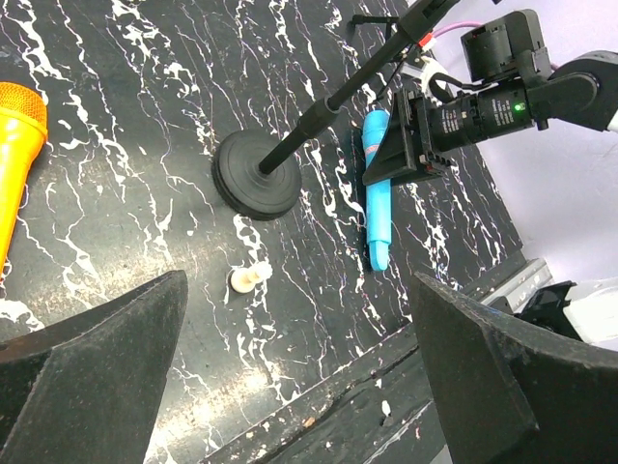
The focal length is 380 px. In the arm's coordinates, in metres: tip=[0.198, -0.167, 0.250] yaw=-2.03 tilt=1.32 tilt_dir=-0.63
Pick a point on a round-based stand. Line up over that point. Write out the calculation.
Round-based stand: at (263, 197)
Where the gripper would land: (151, 342)
Gap right in the picture: about 0.091 m
Gap up in the picture: about 0.160 m
Picture right, in the arm's axes = (cos(yaw), sin(yaw)) = (cos(-2.03), sin(-2.03)) = (-0.443, -0.896)
Picture up, in the arm's axes = (-sin(yaw), cos(yaw)) = (0.896, -0.443)
Move = gap right * picture right + gap up * picture up = 0.091 * (-0.443, -0.896) + 0.160 * (0.896, -0.443) = (0.103, -0.152) m
New position = tip + move = (0.198, -0.167) + (0.103, -0.152) = (0.301, -0.319) m
Length of the move = sqrt(0.103^2 + (-0.152)^2) = 0.184 m
Lined up before the move (within 0.02 m)? 0.184 >= 0.02, so no
